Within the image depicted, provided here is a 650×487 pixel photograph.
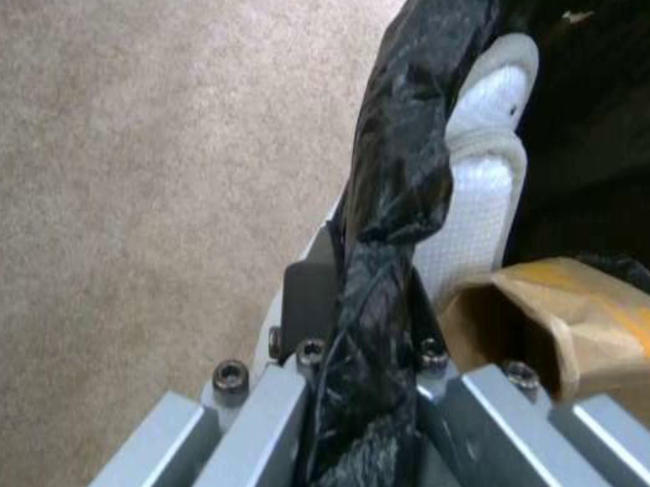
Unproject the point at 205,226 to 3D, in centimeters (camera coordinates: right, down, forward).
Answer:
(-14.4, -1.6, 49.0)

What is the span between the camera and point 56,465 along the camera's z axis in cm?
34.9

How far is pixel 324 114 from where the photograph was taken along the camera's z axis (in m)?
0.62

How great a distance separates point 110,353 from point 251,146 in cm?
26.6

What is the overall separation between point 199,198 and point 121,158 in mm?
101

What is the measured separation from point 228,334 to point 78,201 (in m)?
0.20

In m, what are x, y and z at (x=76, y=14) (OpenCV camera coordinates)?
(-0.349, -0.241, 0.564)

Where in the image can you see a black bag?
(387,206)

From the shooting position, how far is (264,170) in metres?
0.55

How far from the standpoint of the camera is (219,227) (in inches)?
19.46

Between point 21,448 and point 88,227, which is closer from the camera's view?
point 21,448

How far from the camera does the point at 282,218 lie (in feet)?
1.73

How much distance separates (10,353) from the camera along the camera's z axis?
1.221ft

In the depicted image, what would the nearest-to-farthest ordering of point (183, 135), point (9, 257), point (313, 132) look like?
point (9, 257)
point (183, 135)
point (313, 132)

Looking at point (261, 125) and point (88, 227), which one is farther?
point (261, 125)

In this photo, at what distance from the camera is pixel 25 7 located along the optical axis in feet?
1.78

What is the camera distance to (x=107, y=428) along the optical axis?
37.4cm

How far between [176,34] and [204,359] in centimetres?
38.1
